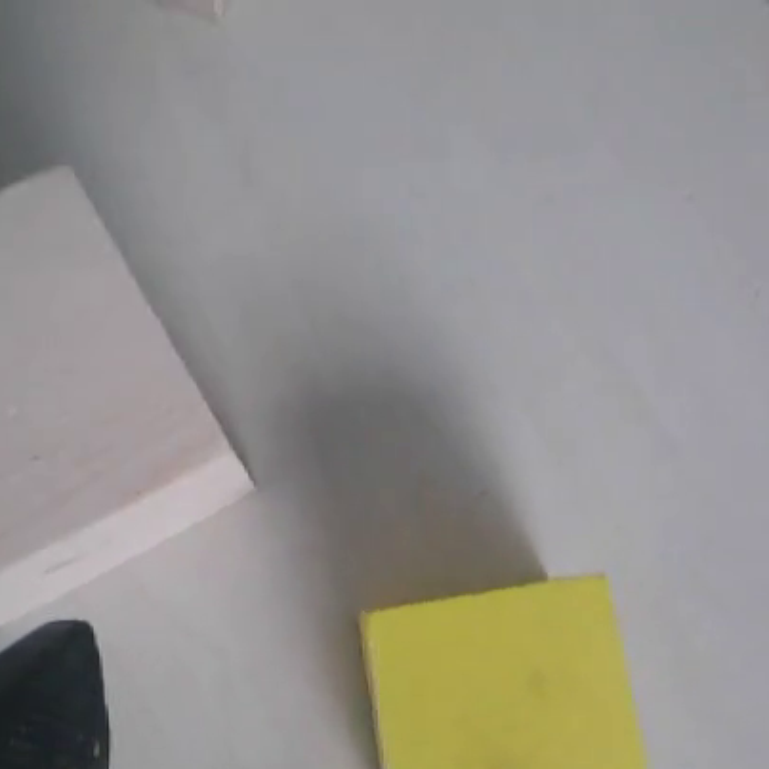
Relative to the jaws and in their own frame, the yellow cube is 0.6 inches to the right, 2.8 inches down and 3.0 inches forward.
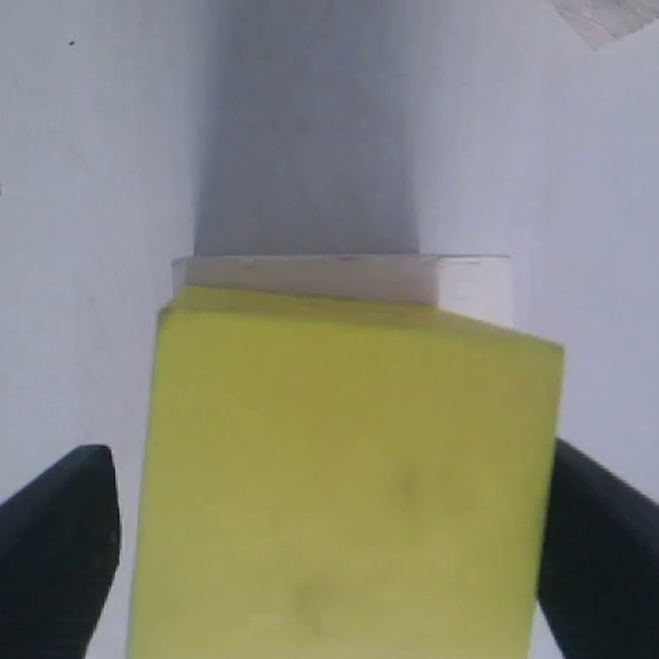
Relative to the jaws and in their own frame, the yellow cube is 0.1 inches to the right, 0.7 inches up and 0.7 inches back.
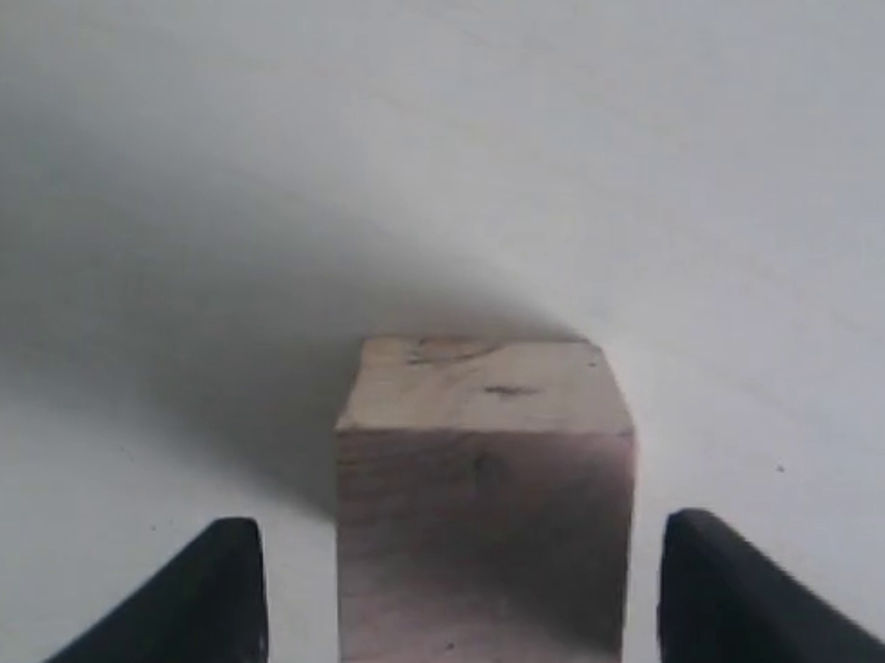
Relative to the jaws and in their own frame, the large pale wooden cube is 0.1 inches to the right, 0.8 inches up and 0.0 inches forward.
